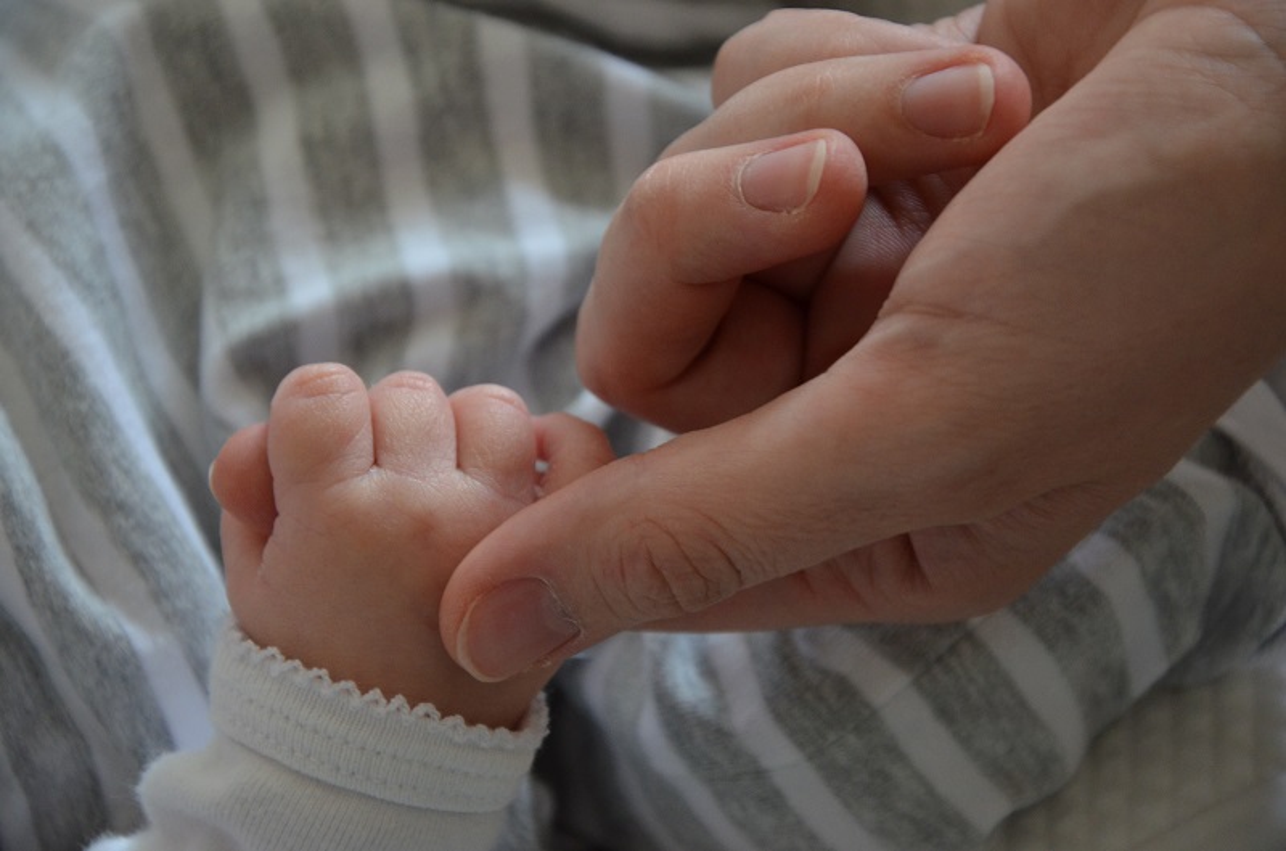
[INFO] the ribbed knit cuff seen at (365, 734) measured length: 4.6cm
